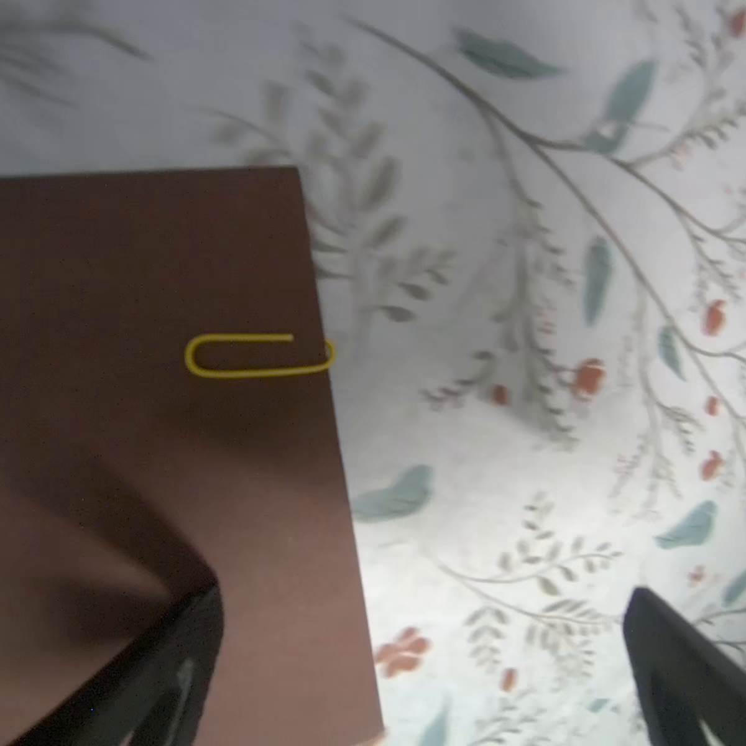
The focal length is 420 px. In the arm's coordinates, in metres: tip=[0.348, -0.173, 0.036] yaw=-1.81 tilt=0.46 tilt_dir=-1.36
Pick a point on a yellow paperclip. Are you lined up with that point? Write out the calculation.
Yellow paperclip: pixel (260, 355)
Going straight down, the gripper lands at: (386, 552)
Offset right in the picture ≈ -0.027 m
Offset up in the picture ≈ 0.054 m
Picture right, in the arm's axes = (cos(yaw), sin(yaw)) = (cos(-1.81), sin(-1.81)) = (-0.237, -0.972)
Picture up, in the arm's axes = (-sin(yaw), cos(yaw)) = (0.972, -0.237)
Move = offset right × picture right + offset up × picture up = -0.027 × (-0.237, -0.972) + 0.054 × (0.972, -0.237) = (0.059, 0.013) m
Goal = tip + move = (0.348, -0.173) + (0.059, 0.013) = (0.407, -0.160) m
Length of the move = √(0.059² + 0.013²) = 0.060 m
Lined up (within 0.02 m)? 0.060 ≥ 0.02, so no
